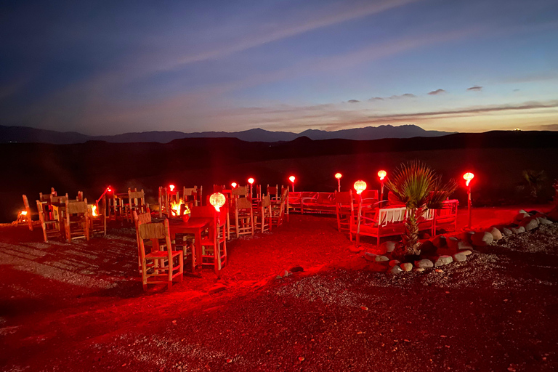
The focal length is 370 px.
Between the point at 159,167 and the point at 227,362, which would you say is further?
the point at 159,167

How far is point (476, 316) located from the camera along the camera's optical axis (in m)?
5.07

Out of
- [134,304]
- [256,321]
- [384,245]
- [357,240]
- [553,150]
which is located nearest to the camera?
[256,321]

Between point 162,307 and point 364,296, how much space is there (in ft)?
10.9

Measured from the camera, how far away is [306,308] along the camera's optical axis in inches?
221

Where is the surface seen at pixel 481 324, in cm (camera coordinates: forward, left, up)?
(486, -263, -180)

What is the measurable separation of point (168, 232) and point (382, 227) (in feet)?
19.2

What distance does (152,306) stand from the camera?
6.35 m

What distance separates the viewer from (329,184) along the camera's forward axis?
3155cm

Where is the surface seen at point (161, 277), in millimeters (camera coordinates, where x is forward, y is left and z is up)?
(8289, 2606, -2025)

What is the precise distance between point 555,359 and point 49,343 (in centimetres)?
610

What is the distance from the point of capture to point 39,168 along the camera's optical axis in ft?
141

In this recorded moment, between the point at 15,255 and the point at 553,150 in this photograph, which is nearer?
the point at 15,255

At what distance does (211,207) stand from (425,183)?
483 cm

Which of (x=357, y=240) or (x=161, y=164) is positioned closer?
(x=357, y=240)

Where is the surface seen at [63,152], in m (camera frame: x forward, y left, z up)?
(55.66, 32.12, 4.93)

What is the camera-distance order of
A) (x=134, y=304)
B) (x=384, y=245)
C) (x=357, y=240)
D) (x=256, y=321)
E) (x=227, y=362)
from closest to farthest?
(x=227, y=362) < (x=256, y=321) < (x=134, y=304) < (x=384, y=245) < (x=357, y=240)

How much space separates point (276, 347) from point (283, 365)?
1.21 ft

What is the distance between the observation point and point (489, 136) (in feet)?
220

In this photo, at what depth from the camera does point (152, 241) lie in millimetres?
8281

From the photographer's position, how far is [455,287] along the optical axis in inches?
240

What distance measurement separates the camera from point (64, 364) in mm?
4367

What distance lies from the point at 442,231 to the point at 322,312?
7.44 m
